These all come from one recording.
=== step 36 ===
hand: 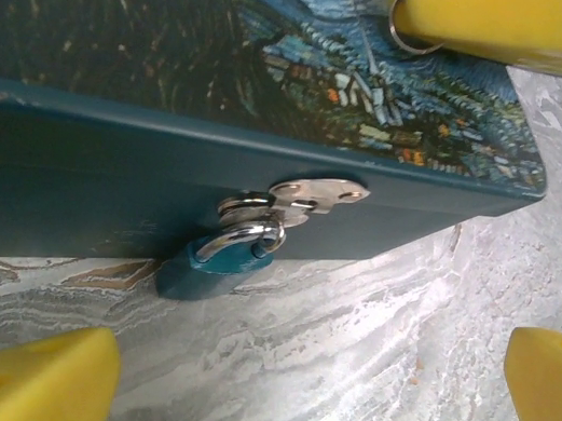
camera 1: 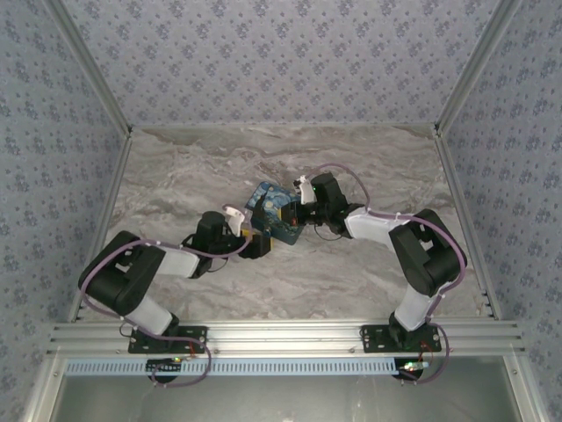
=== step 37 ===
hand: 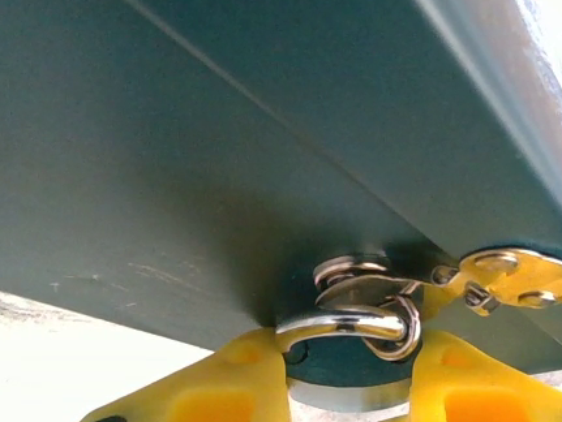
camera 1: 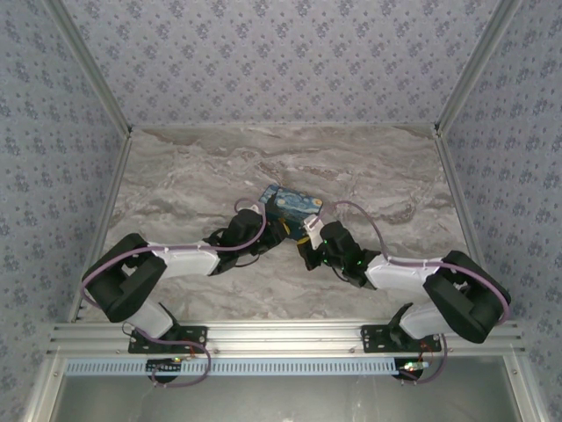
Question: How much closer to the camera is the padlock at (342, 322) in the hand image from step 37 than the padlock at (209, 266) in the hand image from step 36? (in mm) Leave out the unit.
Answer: 28

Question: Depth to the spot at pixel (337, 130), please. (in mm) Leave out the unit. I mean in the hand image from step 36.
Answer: 82

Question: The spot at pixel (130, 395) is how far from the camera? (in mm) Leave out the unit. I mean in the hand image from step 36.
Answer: 113

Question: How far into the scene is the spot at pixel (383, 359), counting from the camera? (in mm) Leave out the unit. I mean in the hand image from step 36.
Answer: 162

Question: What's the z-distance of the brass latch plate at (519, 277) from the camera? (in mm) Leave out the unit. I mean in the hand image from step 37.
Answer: 66

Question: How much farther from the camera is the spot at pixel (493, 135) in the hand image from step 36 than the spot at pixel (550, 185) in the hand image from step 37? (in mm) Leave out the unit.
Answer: 60

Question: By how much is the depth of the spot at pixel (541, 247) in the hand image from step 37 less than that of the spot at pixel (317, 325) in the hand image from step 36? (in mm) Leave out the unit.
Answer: 90

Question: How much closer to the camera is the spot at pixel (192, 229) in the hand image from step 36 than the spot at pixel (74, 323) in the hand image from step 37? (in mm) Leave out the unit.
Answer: 24

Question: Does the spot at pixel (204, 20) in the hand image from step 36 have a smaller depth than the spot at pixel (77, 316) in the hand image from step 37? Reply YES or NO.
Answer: YES.

